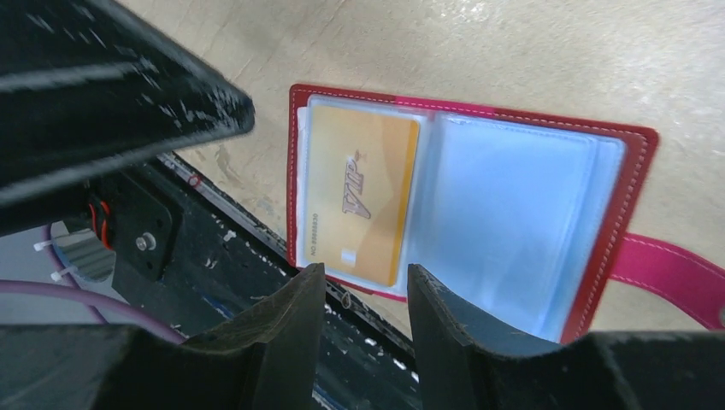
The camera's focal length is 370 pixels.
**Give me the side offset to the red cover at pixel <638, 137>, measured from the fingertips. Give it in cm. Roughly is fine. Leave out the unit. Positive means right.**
10

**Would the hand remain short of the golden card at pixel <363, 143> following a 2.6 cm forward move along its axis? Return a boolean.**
True

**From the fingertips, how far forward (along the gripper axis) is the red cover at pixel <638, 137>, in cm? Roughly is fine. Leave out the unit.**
3

